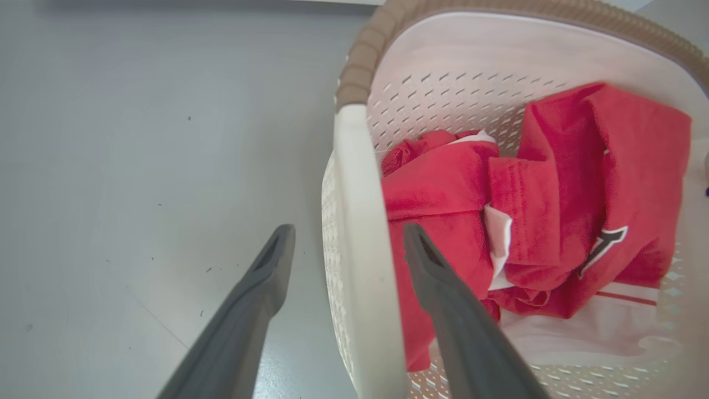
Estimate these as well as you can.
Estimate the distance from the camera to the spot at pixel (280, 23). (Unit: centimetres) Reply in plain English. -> Approximately 21.6 cm.
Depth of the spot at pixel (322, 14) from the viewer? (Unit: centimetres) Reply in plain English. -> About 22.1 cm from the camera.
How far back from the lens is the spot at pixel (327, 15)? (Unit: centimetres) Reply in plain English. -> 22.1 cm.
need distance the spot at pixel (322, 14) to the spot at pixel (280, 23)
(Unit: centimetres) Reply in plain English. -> ~3.5 cm
